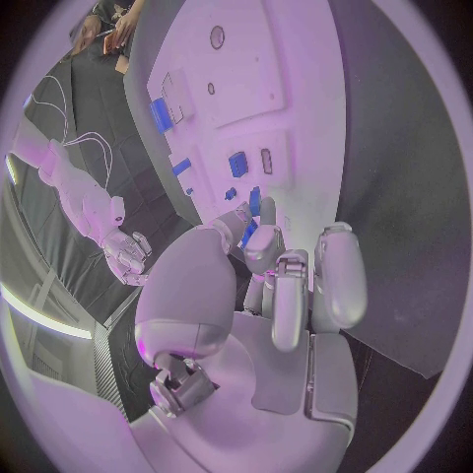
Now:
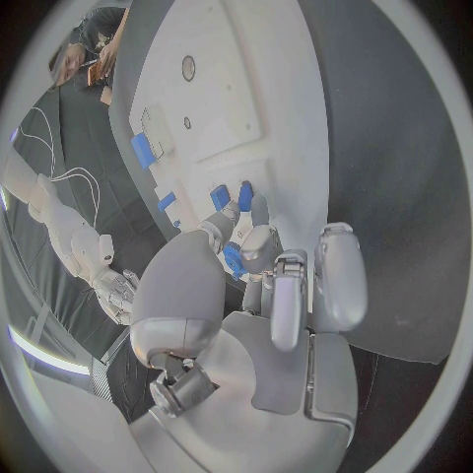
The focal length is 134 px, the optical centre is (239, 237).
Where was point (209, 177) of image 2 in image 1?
[228, 144]
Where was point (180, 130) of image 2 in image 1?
[203, 95]
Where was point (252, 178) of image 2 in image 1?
[272, 147]
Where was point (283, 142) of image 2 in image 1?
[304, 115]
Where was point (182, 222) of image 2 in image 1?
[195, 190]
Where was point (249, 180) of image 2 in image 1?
[269, 148]
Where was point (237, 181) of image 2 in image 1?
[257, 149]
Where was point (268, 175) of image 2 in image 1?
[287, 145]
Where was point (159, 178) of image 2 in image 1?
[174, 145]
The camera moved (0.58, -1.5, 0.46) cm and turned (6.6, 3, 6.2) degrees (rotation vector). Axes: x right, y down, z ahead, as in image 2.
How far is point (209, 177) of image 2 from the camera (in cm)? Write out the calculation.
Same point in image 1: (228, 144)
Lens distortion: too large to triangulate
Estimated depth ≈ 16.5 cm
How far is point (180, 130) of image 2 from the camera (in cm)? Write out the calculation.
Same point in image 1: (203, 95)
Lens distortion: too large to triangulate
Estimated depth ≈ 14.3 cm
